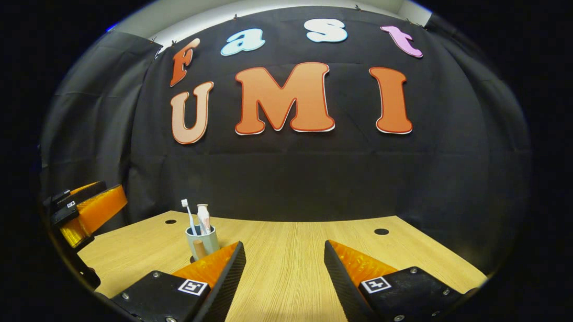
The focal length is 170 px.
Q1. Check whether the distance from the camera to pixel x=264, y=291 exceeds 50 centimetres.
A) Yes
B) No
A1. B)

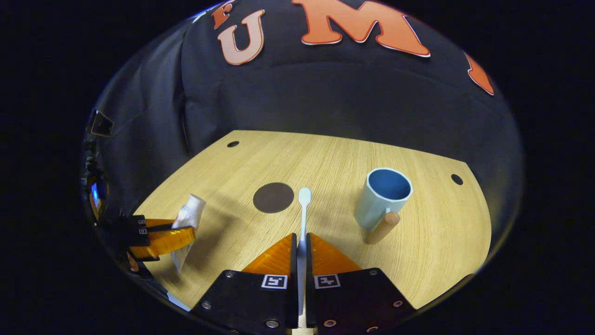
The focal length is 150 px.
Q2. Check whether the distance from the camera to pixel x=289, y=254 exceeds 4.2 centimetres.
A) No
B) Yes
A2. B)

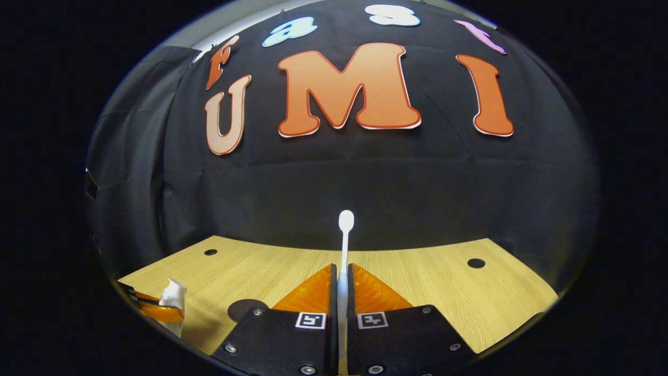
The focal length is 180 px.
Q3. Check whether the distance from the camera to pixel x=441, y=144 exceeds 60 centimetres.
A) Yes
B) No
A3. B)

